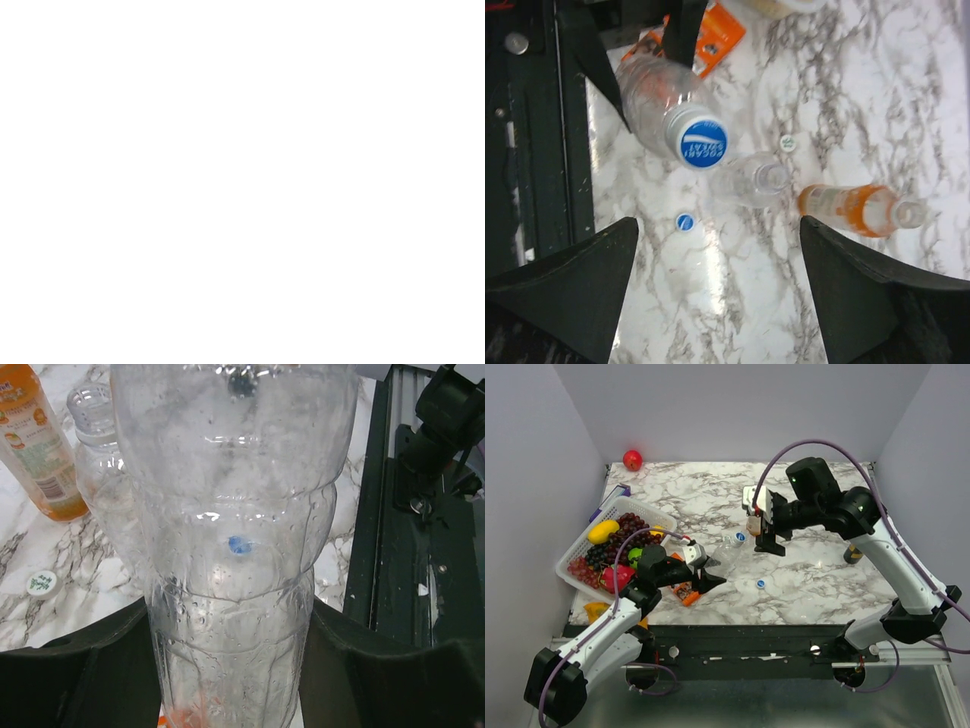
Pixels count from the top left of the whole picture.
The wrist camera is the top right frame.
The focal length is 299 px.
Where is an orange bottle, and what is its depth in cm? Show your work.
Location: (856, 211)
Edge pixels: (861, 186), (861, 235)
Span in the image = 235 - 186 = 49 px
Real span ≈ 5.9 cm
Distance = focal length * real span / span in the image = 299 * 5.9 / 49 = 36.0 cm
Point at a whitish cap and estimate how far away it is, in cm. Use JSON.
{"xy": [788, 142], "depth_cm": 49.9}
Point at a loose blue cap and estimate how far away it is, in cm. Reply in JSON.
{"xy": [685, 221], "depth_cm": 45.6}
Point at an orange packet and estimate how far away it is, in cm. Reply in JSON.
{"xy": [712, 38], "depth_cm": 45.6}
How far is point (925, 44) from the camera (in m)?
0.57
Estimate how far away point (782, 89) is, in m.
0.51
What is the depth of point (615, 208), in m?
0.45
